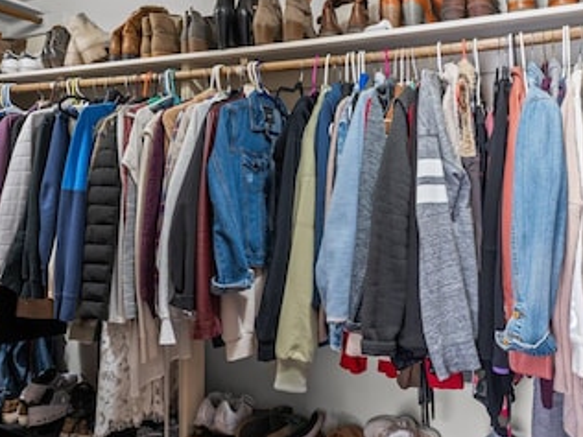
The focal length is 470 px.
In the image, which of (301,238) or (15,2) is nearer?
(301,238)

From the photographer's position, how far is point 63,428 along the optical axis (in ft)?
7.14

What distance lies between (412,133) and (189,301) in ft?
2.52

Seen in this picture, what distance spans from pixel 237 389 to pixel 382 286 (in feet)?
4.18

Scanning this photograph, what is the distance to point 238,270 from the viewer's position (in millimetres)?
1313

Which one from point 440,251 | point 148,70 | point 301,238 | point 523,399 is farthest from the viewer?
point 148,70

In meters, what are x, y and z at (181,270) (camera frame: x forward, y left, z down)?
(1.36, 0.31, 0.15)

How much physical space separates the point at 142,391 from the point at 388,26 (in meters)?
1.56

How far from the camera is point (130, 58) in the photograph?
2021mm

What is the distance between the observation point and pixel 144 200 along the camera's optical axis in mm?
1477

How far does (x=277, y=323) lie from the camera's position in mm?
1302

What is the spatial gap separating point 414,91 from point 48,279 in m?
1.28

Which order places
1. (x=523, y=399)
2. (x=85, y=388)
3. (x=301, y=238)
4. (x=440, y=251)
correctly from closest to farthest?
(x=440, y=251) → (x=301, y=238) → (x=523, y=399) → (x=85, y=388)

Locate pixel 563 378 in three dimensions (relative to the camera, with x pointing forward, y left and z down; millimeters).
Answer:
(1022, -625, 366)

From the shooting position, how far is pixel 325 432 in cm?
189

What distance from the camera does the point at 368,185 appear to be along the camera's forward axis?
1194 millimetres

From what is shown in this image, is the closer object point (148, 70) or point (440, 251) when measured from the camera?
point (440, 251)

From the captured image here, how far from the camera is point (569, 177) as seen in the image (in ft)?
3.40

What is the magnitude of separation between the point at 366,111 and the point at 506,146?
371 mm

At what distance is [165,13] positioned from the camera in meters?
1.95

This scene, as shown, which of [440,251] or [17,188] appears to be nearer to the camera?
[440,251]

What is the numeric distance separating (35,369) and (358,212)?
215 cm

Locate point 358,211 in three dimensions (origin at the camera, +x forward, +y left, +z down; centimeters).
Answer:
(119, -18, -2)
